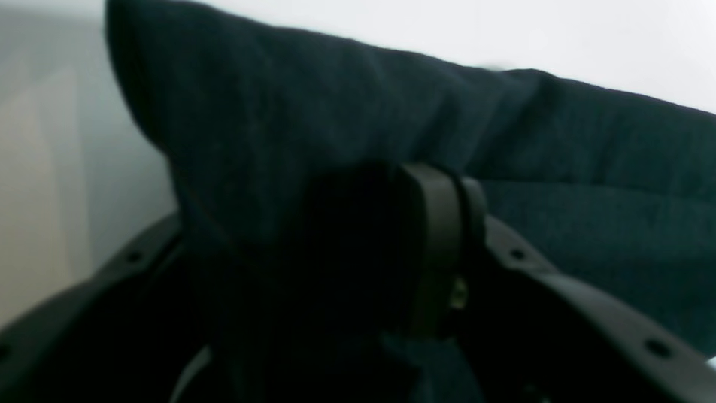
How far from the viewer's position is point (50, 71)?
106 millimetres

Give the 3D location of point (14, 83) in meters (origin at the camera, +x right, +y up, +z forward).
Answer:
(-0.090, 0.031, 0.102)

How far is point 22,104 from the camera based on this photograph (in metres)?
0.103

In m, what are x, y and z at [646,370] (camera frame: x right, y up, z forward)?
(0.039, -0.023, 0.057)

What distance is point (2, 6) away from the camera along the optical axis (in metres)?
0.100

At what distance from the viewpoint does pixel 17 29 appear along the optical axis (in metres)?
0.102

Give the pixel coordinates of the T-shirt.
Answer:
(520, 167)

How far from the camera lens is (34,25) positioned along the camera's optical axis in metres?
0.104

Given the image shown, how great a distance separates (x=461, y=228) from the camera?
91 millimetres

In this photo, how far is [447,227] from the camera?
0.297 feet

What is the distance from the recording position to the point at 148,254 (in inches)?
3.24
